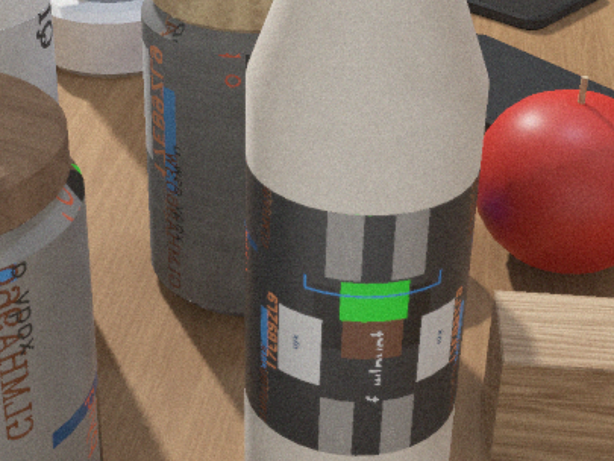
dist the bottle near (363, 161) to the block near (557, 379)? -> 12.3 cm
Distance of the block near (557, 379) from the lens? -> 38.2 cm
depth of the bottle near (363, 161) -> 29.3 cm
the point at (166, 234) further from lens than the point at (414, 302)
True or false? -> True
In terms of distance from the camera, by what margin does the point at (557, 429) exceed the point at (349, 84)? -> 10.5 cm
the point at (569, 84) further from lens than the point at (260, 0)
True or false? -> True
